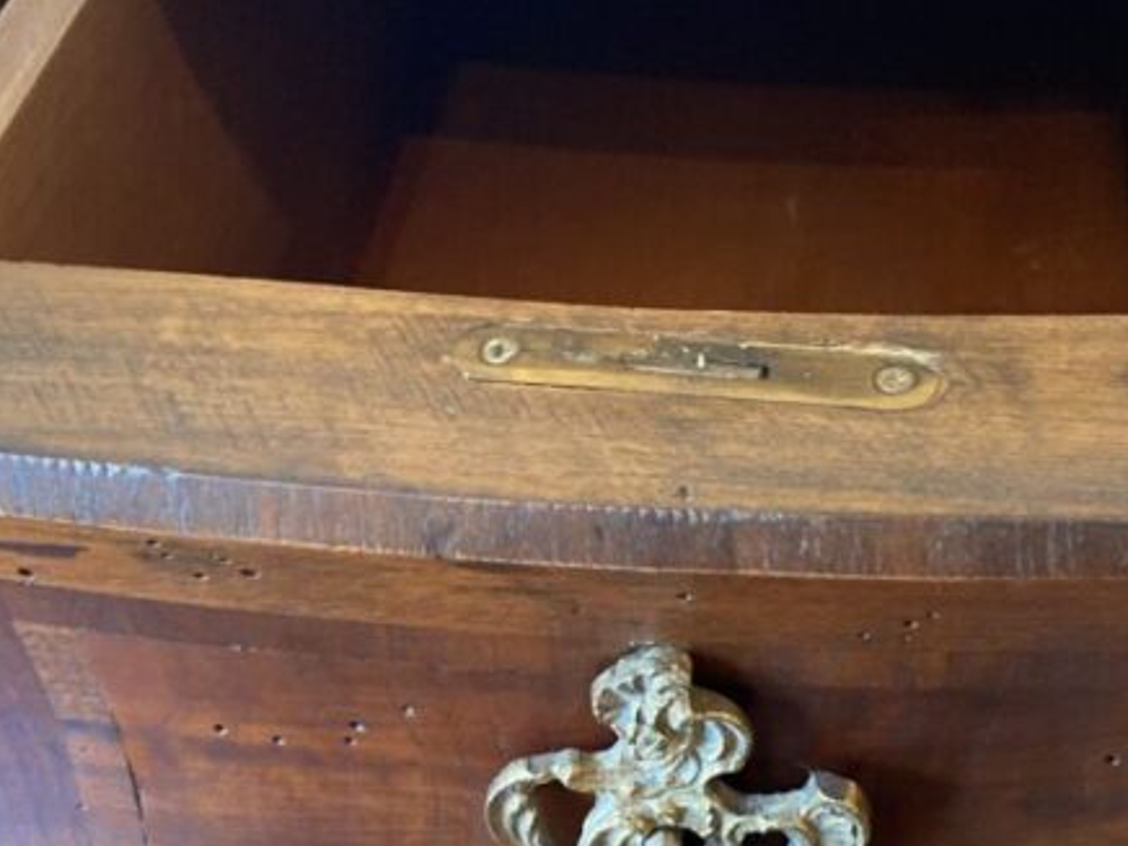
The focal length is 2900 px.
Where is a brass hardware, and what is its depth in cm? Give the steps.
Pixel: (699, 366)
Edges: (451, 350), (937, 381)
Span in pixels = sqrt((937 - 451)^2 + (381 - 350)^2) = 487 px
Physical span ≈ 7.7 cm
Distance from the camera = focal length * physical span / span in pixels = 2900 * 7.7 / 487 = 45.9 cm
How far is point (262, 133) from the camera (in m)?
0.613
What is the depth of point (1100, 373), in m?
0.453
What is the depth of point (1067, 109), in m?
0.682
